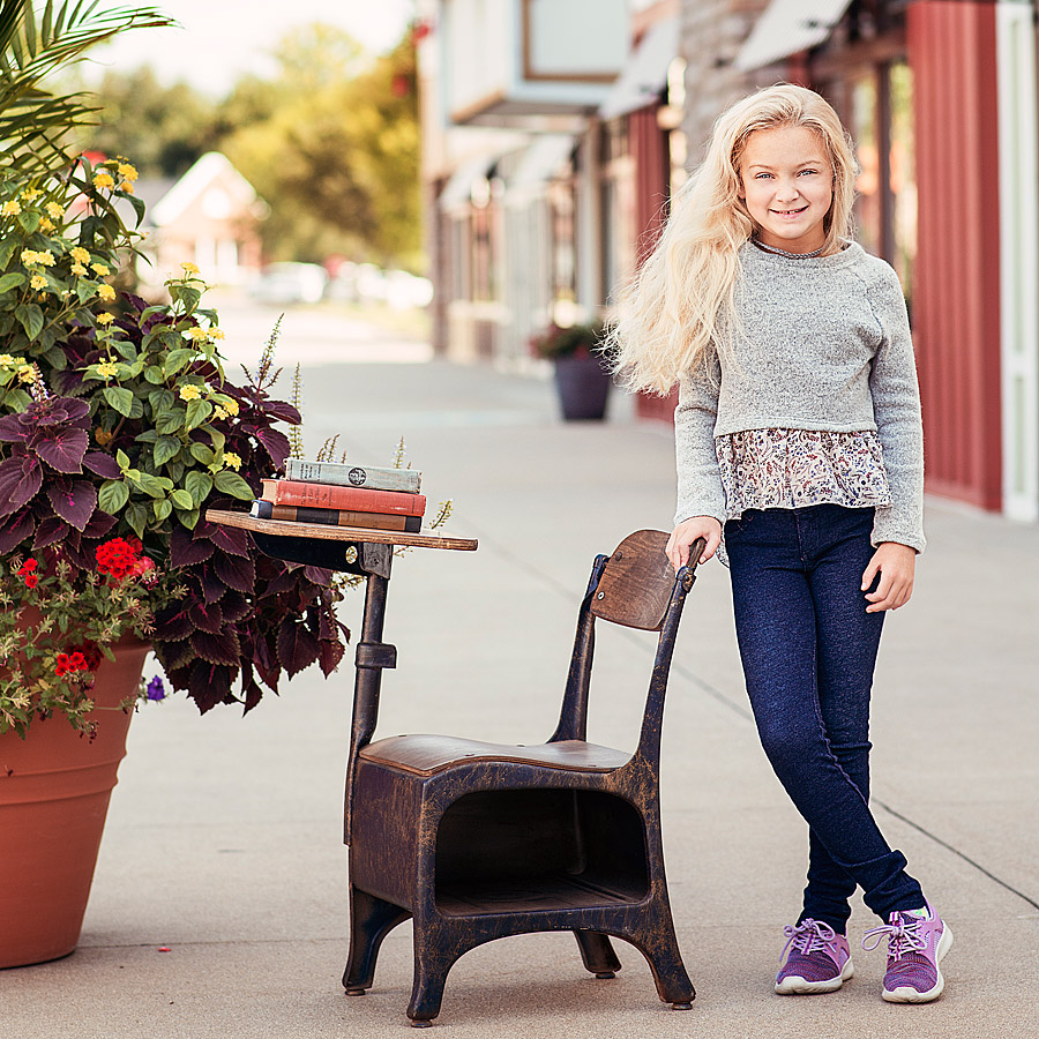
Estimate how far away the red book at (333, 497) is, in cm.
552.4
